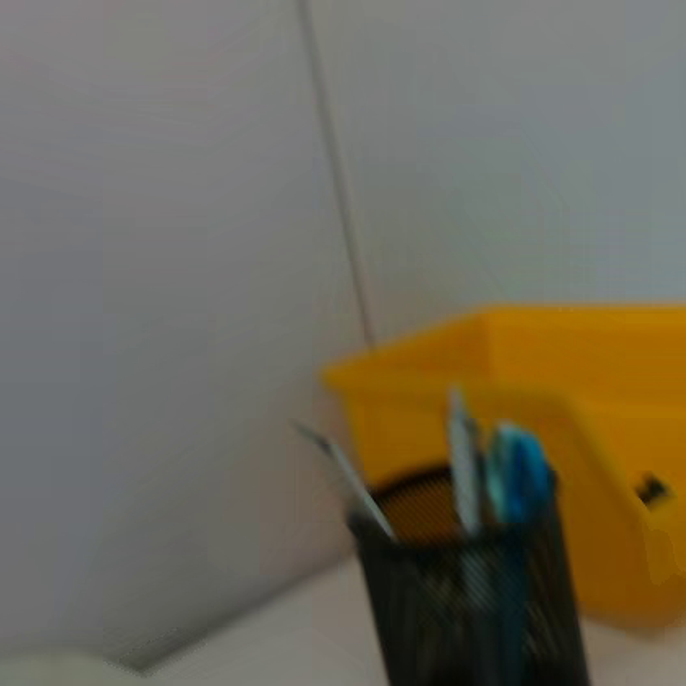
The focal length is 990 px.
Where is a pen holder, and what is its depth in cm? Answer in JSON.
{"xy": [476, 621], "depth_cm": 35.9}
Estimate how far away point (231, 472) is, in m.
0.549
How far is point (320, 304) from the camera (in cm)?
57.9
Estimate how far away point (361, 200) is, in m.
0.592
